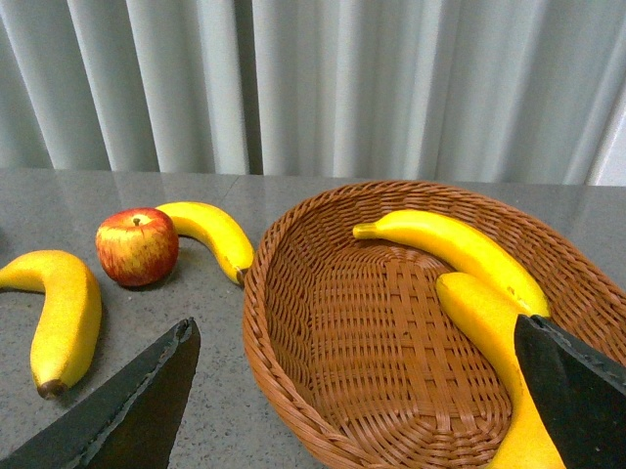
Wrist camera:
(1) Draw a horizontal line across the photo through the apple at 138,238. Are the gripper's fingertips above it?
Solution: no
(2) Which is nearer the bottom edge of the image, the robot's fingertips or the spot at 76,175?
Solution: the robot's fingertips
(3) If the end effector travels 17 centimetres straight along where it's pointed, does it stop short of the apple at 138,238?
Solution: yes
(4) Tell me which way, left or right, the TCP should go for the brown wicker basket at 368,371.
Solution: right
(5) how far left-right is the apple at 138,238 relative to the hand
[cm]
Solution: 16.4 centimetres left
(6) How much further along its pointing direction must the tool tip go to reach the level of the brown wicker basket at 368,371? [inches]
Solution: approx. 4.5 inches
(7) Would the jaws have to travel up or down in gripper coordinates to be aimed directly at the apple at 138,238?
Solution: down
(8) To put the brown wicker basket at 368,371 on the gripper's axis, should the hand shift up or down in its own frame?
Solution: down
